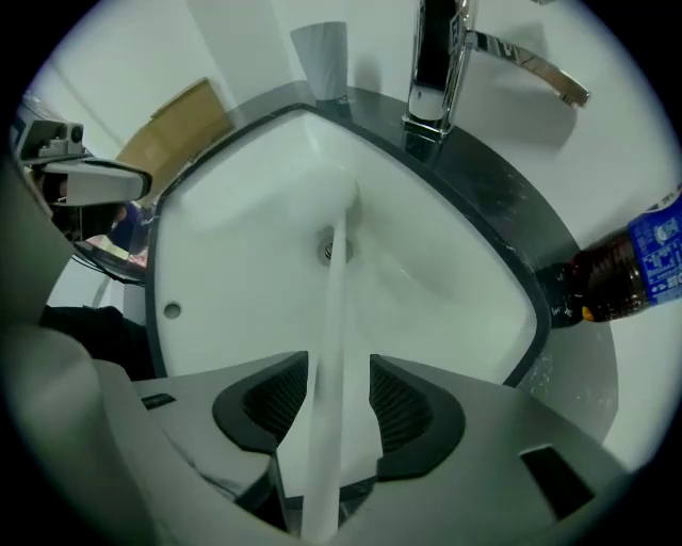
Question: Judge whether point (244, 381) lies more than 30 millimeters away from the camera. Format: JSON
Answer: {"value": true}

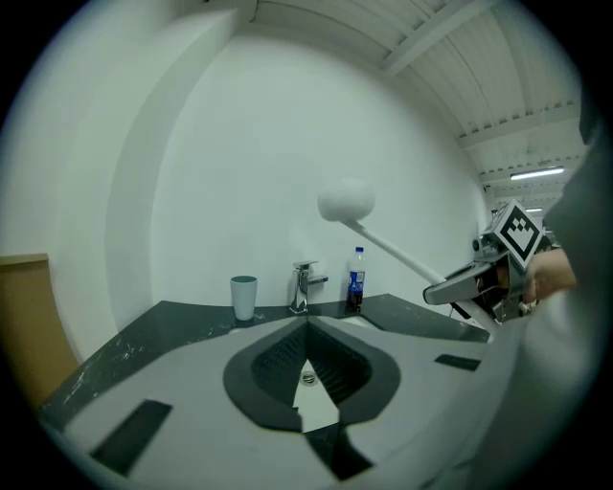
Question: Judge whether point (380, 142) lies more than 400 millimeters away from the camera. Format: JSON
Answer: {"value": true}

